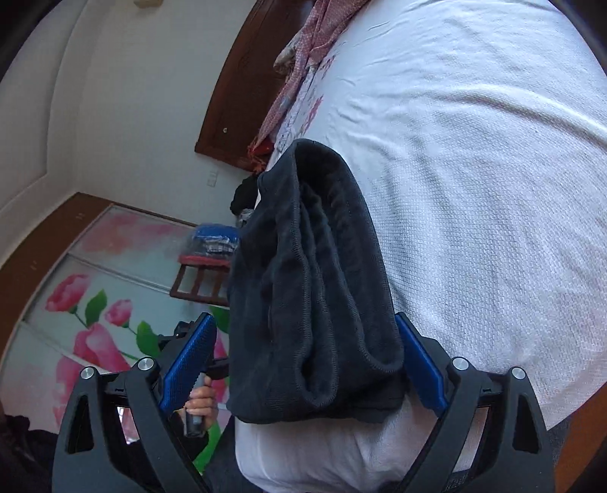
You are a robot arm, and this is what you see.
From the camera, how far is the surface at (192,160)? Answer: 1.88 meters
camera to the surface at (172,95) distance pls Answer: 1.47 meters
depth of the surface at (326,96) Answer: 0.42 meters
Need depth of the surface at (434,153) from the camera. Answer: 0.11 meters
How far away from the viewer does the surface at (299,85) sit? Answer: 0.91 meters
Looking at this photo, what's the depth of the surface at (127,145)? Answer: 1.63 meters
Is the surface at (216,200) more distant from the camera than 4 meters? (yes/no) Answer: no
